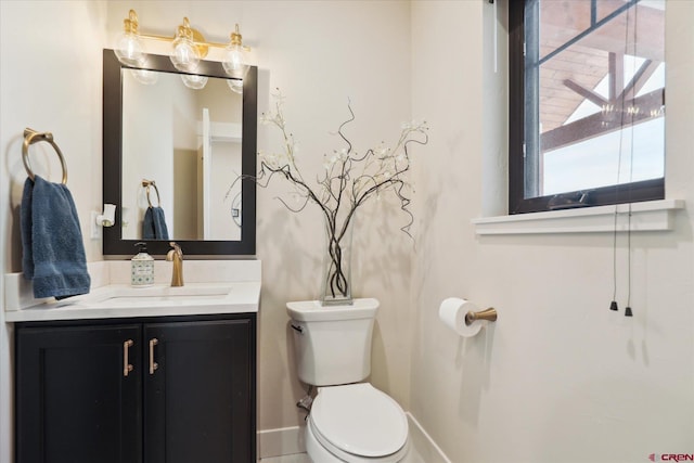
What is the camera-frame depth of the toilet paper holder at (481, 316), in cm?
120.4
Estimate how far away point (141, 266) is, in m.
1.522
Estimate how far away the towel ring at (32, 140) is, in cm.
108.3
